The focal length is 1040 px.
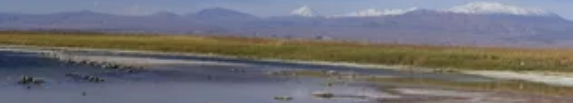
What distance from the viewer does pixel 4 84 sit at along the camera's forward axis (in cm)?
4533

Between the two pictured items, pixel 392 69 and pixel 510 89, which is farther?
pixel 392 69

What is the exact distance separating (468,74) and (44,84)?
1308 inches

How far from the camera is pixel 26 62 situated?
72.2 m

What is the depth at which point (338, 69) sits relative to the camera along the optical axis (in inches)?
2860

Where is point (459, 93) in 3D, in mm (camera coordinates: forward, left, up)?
(47366, -7846, -1889)

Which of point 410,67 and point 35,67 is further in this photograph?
point 410,67

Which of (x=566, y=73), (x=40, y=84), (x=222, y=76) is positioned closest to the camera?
(x=40, y=84)

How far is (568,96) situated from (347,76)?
16.4m

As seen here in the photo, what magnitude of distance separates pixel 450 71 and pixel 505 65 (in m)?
7.35

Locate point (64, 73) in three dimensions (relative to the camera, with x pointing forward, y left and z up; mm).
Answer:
(56838, 12198, -1197)

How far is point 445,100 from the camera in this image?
42.0m

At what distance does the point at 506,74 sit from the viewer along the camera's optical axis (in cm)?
7042

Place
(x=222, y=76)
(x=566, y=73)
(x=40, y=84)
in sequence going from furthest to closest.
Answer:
(x=566, y=73) → (x=222, y=76) → (x=40, y=84)

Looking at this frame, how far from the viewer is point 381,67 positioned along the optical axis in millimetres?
79418

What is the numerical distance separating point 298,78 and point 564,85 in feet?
48.2

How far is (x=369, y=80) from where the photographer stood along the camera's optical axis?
57.5 metres

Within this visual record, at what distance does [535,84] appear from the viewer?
5912cm

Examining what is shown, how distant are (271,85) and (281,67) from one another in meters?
23.8

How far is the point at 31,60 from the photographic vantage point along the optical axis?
249 ft

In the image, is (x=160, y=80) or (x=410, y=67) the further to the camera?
(x=410, y=67)

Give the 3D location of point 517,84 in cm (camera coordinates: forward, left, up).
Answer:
(5827, -1287, -181)

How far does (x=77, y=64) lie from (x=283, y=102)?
3379cm
